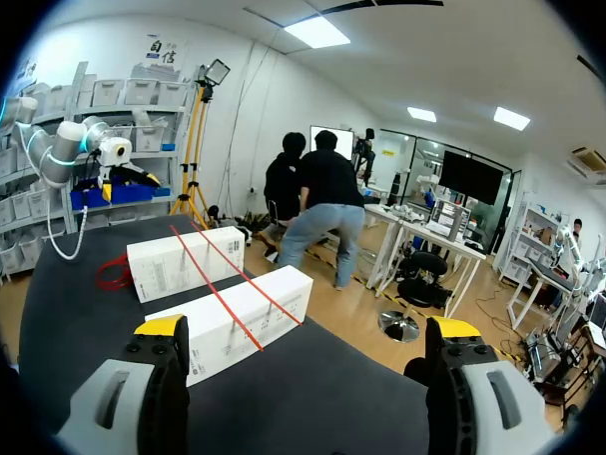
Q: Which object lies further away from the lens, the surface at [437, 111] or the surface at [338, 127]?
A: The surface at [338, 127].
Q: For this image, determine the depth of the surface at [305, 130].
A: 3.39 m.
Q: distance from camera to the surface at [239, 195]?
A: Depth: 2.85 m.
Q: Can you tell how far the surface at [327, 103] is from the camera?
A: Maybe 3.51 m.
Q: Find out if the surface at [449, 292] is farther than 3 m from the camera
(Y/N)
A: N
Q: How far away does the surface at [237, 244] sit from the point where this was shot?
A: 0.48 m, roughly.
Q: Let me check the distance from the surface at [449, 292] to the surface at [237, 244].
A: Looks like 2.43 m.
